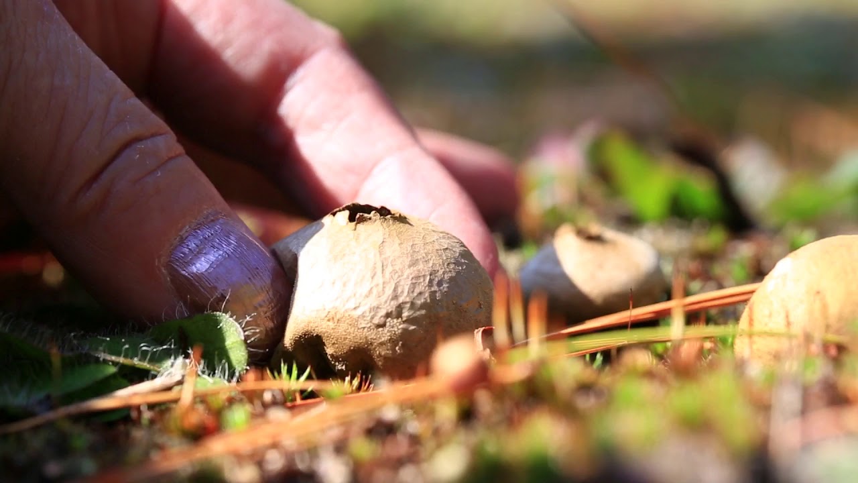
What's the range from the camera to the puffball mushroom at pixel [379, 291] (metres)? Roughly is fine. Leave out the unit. 0.16
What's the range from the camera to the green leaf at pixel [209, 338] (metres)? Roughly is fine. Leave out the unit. 0.16
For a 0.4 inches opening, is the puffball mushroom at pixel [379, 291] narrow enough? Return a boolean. false
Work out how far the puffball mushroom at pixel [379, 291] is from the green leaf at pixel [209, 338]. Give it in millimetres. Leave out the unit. 23
